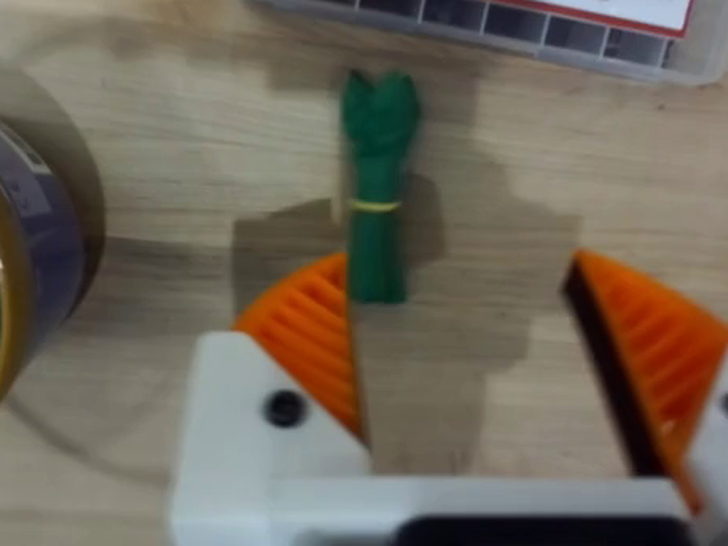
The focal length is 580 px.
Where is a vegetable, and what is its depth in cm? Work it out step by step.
Position in the image: (378, 183)
Opposite edges: (379, 78), (379, 303)
Apparent span = 303 - 78 = 225 px
Real span ≈ 8.9 cm
Depth = focal length · real span / apparent span = 580 · 8.9 / 225 = 22.9 cm
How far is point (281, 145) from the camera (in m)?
0.239
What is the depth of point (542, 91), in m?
0.242
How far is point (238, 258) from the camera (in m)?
0.246
